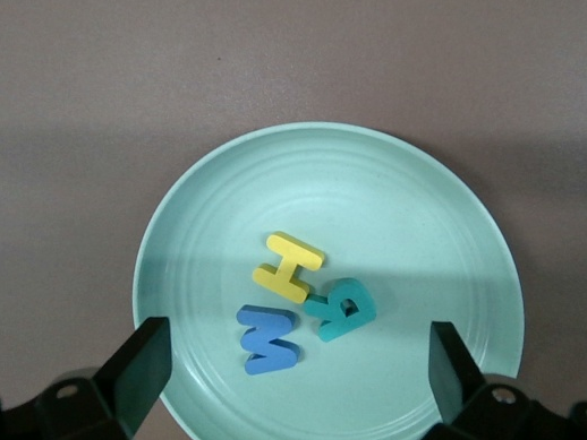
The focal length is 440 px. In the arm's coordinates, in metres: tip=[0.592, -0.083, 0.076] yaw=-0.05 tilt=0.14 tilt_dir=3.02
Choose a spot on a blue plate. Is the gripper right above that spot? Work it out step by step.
Blue plate: pixel (397, 223)
Where the gripper would land: (329, 279)
Gap right in the picture ≈ 0.036 m
Gap up in the picture ≈ 0.032 m
Picture right, in the arm's axes = (cos(yaw), sin(yaw)) = (cos(-0.05), sin(-0.05)) = (0.999, -0.050)
Picture up, in the arm's axes = (-sin(yaw), cos(yaw)) = (0.050, 0.999)
Move = gap right * picture right + gap up * picture up = 0.036 * (0.999, -0.050) + 0.032 * (0.050, 0.999) = (0.038, 0.030) m
Goal = tip + move = (0.592, -0.083) + (0.038, 0.030) = (0.630, -0.053) m
Distance to move = sqrt(0.038^2 + 0.030^2) = 0.048 m
Lined up (within 0.02 m)? 0.048 >= 0.02, so no
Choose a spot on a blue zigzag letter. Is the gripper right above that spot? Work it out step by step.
Blue zigzag letter: pixel (273, 353)
Where the gripper would land: (329, 279)
Gap right in the picture ≈ -0.032 m
Gap up in the picture ≈ -0.043 m
Picture right, in the arm's axes = (cos(yaw), sin(yaw)) = (cos(-0.05), sin(-0.05)) = (0.999, -0.050)
Picture up, in the arm's axes = (-sin(yaw), cos(yaw)) = (0.050, 0.999)
Move = gap right * picture right + gap up * picture up = -0.032 * (0.999, -0.050) + (-0.043) * (0.050, 0.999) = (-0.034, -0.041) m
Goal = tip + move = (0.592, -0.083) + (-0.034, -0.041) = (0.558, -0.124) m
Distance to move = sqrt((-0.034)^2 + (-0.041)^2) = 0.053 m
Lined up (within 0.02 m)? 0.053 >= 0.02, so no
